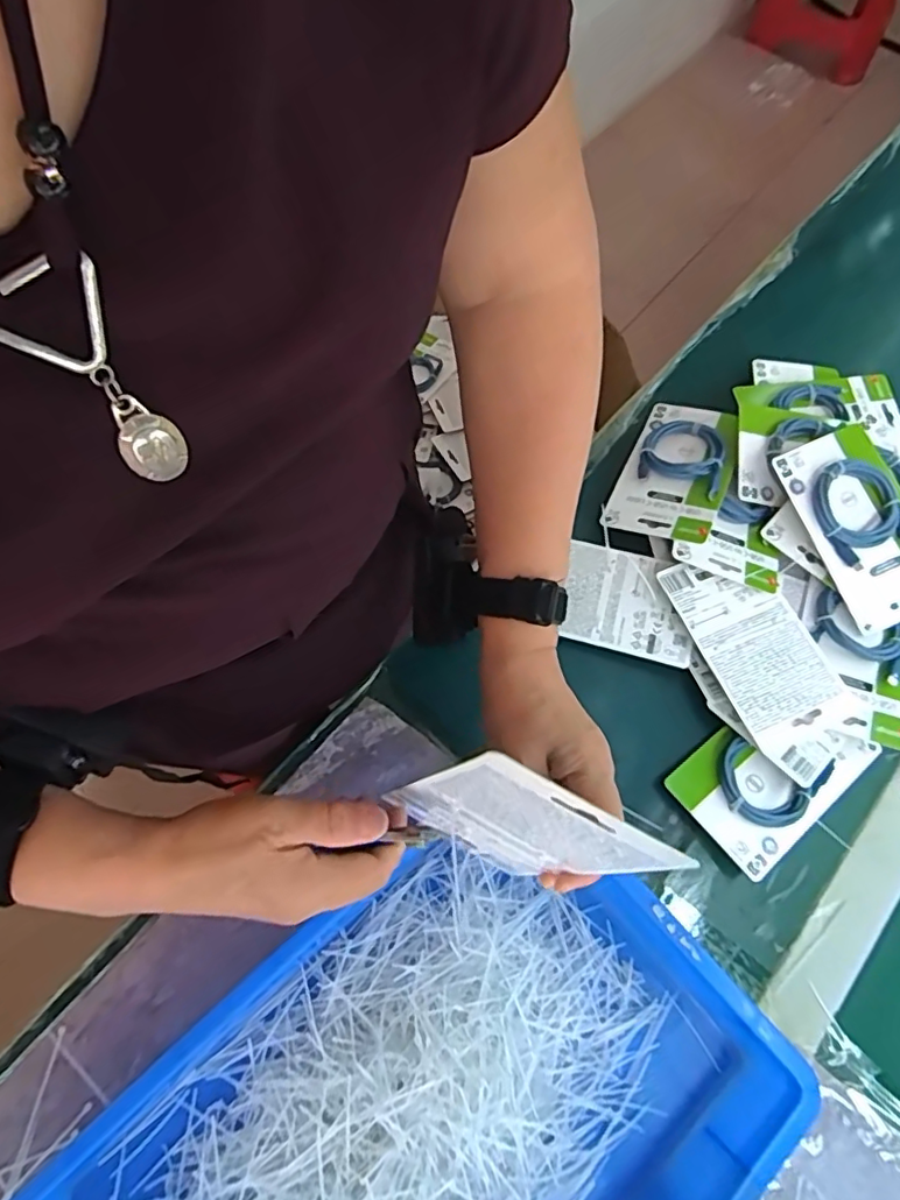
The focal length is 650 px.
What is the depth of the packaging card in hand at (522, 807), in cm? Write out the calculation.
Opposite edges: (385, 799), (697, 866)
True span ≈ 15.9 cm
Apparent span = √((697 - 385)² + (866 - 799)²) = 319 px
Distance = focal length · true span / apparent span = 650 · 15.9 / 319 = 32.4 cm
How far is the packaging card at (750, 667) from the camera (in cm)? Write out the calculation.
Opposite edges: (683, 565), (818, 741)
True span ≈ 19.8 cm
Apparent span = √((818 - 683)² + (741 - 565)²) = 222 px
Distance = focal length · true span / apparent span = 650 · 19.8 / 222 = 58.0 cm
